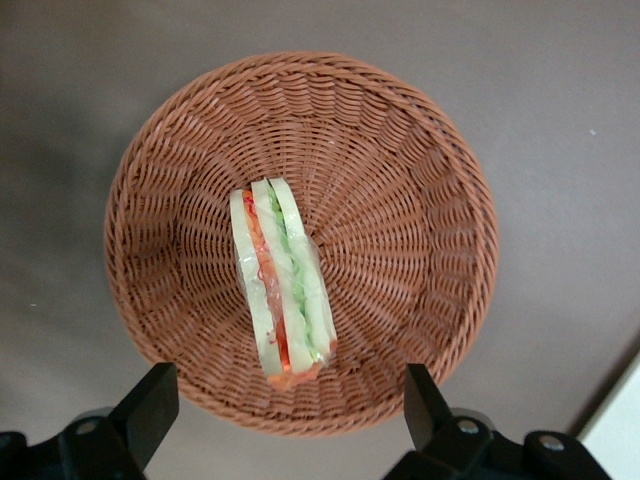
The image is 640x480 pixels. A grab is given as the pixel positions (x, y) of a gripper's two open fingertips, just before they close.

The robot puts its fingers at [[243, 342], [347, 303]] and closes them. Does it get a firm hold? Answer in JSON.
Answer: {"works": true}

